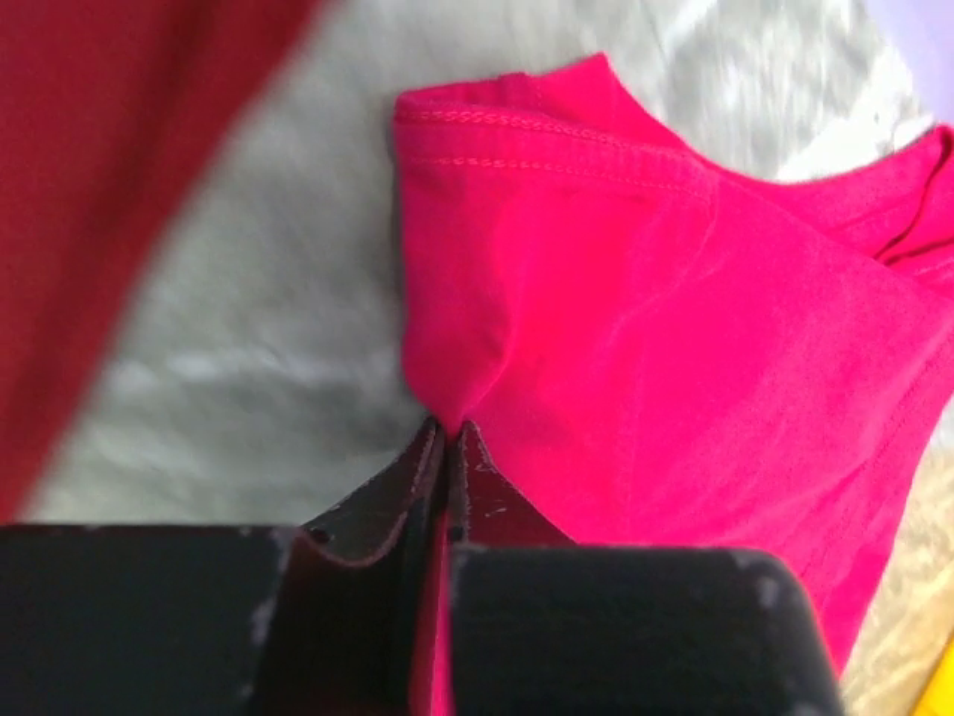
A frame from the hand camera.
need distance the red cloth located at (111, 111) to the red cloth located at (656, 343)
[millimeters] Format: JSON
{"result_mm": 145}

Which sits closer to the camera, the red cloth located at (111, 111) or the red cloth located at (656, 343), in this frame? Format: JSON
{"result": "red cloth located at (111, 111)"}

